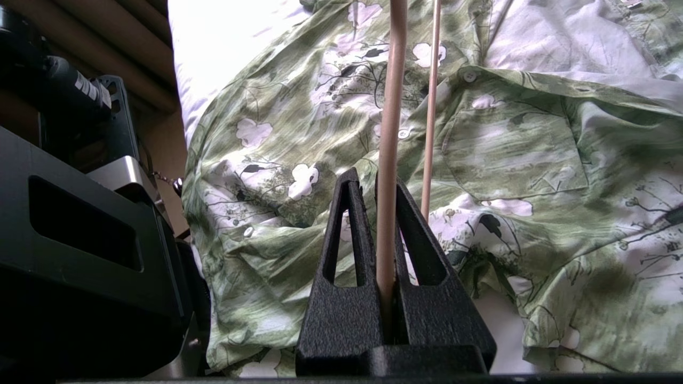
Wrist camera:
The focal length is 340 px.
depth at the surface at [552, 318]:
26 centimetres
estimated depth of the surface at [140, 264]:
40 centimetres
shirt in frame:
Yes
